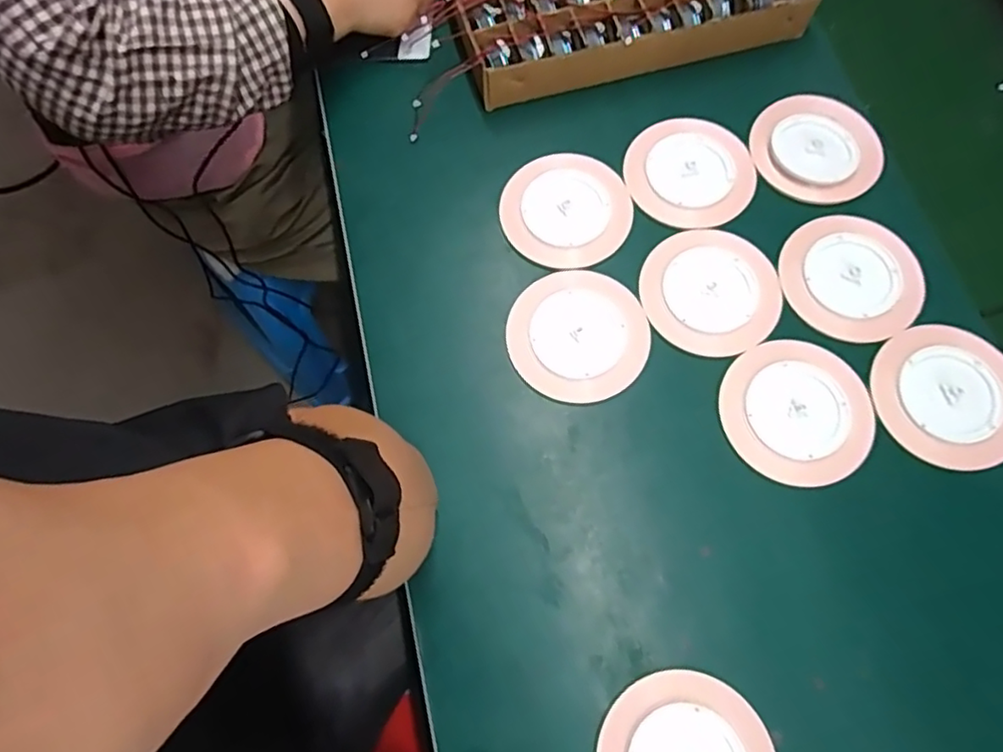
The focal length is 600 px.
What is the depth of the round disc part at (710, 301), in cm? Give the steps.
Opposite edges: (638, 294), (782, 294)
Physical size ~ 10.5 cm
Size in the image = 782 - 638 = 144 px
Distance from the camera = focal length * physical size / size in the image = 600 * 10.5 / 144 = 43.8 cm
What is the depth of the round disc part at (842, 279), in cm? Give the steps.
Opposite edges: (779, 279), (925, 279)
Physical size ~ 10.6 cm
Size in the image = 925 - 779 = 146 px
Distance from the camera = focal length * physical size / size in the image = 600 * 10.6 / 146 = 43.6 cm
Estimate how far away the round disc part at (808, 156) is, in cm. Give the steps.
Opposite edges: (749, 149), (884, 149)
Physical size ~ 10.6 cm
Size in the image = 884 - 749 = 135 px
Distance from the camera = focal length * physical size / size in the image = 600 * 10.6 / 135 = 47.1 cm
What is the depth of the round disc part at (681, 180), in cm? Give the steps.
Opposite edges: (622, 175), (756, 175)
Physical size ~ 10.6 cm
Size in the image = 756 - 622 = 134 px
Distance from the camera = focal length * physical size / size in the image = 600 * 10.6 / 134 = 47.5 cm
